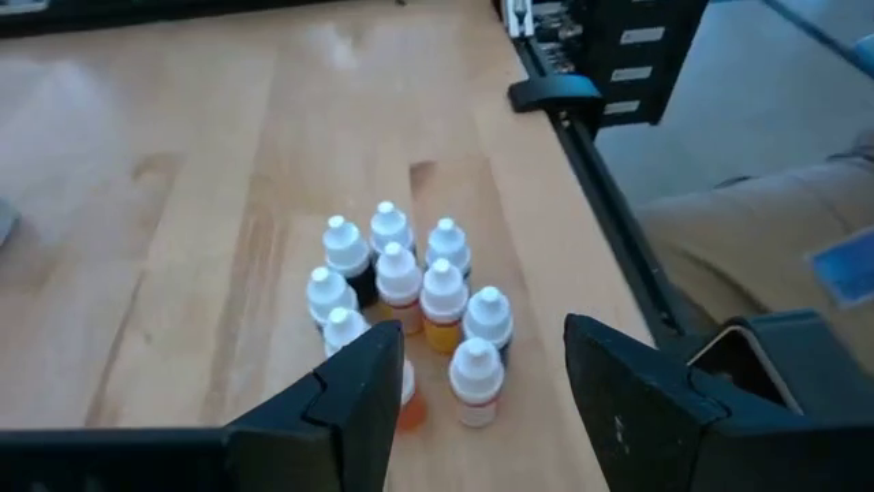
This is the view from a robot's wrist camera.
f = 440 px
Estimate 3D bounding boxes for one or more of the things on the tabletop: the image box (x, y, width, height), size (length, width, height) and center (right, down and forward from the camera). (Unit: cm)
1. small white-capped bottle: [448, 338, 57, 90], [1.6, 1.5, 4.4], [1.4, 4.9, 14.9] cm

